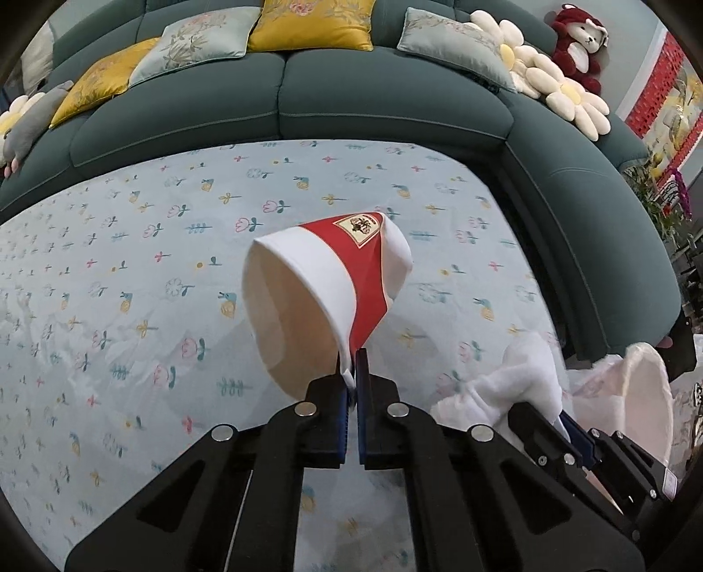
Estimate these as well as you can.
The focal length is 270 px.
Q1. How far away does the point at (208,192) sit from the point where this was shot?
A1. 22.2 centimeters

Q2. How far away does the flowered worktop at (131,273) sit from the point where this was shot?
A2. 17.2 centimeters

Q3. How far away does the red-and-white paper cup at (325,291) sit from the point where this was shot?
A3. 9.1 centimeters

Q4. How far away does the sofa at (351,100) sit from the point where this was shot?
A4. 54.8 centimeters

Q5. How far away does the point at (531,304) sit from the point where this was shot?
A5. 20.7 centimeters

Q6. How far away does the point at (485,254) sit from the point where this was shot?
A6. 22.6 centimeters

